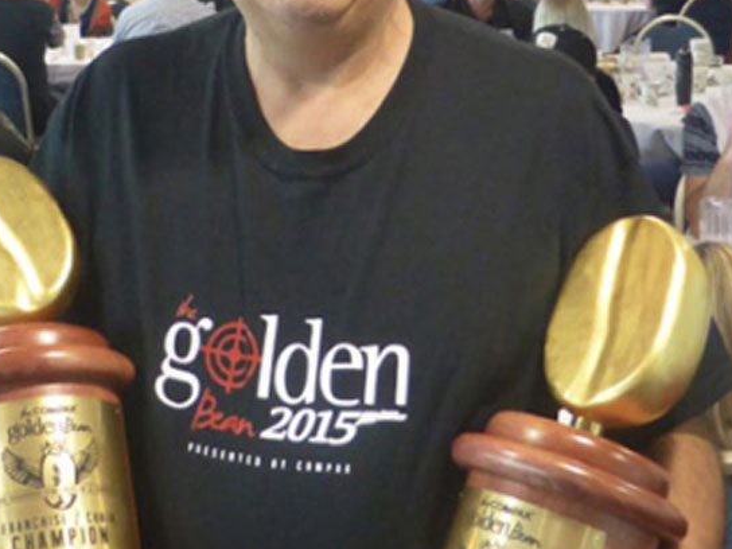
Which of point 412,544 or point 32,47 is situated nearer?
point 412,544

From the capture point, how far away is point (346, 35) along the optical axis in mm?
1230

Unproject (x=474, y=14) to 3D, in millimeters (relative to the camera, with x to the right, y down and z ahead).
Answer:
(477, -1148, 7776)

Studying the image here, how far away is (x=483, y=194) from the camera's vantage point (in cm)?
123

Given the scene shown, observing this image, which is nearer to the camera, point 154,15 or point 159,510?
point 159,510

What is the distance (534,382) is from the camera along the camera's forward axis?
47.8 inches

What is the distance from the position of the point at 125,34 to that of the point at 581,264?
6.92 metres

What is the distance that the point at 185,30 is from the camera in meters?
1.38

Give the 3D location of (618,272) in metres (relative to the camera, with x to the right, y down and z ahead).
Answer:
(0.16, 0.00, 1.13)

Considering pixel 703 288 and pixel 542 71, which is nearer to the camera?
pixel 703 288

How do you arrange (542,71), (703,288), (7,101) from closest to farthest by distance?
(703,288), (542,71), (7,101)

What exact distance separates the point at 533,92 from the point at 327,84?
0.15 metres

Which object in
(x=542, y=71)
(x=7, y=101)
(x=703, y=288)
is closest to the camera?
(x=703, y=288)

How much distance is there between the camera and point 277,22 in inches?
47.3

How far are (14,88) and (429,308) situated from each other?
6.83m

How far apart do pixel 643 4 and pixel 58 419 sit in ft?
37.6

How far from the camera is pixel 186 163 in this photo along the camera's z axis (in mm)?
1272

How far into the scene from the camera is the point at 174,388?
1.22 meters

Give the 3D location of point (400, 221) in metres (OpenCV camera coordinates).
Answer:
(0.02, -0.04, 1.22)

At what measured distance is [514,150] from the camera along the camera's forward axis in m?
1.25

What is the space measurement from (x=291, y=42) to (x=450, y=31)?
0.15 m

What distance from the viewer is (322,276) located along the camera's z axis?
1212 mm
